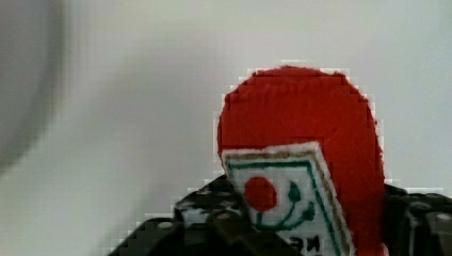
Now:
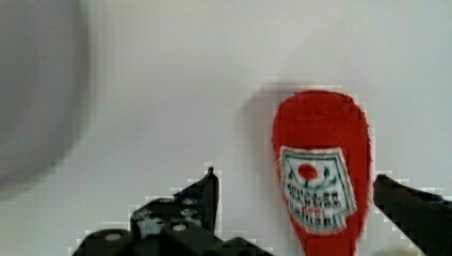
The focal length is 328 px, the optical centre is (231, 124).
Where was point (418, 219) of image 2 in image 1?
on the gripper
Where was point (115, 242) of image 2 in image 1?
on the gripper
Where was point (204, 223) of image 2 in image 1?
on the gripper
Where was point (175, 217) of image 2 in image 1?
on the gripper
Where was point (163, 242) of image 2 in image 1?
on the gripper
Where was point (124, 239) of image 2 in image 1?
on the gripper
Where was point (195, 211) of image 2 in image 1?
on the gripper
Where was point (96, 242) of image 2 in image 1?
on the gripper
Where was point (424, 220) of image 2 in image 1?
on the gripper
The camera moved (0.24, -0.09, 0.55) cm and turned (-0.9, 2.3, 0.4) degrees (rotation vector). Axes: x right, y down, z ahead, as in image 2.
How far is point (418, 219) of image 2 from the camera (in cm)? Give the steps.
In image 1: it moves with the camera, so can't triangulate
Depth by eye ~ 13.5 cm
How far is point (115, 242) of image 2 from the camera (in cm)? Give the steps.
In image 1: it moves with the camera, so can't triangulate
Depth by eye ~ 9.2 cm
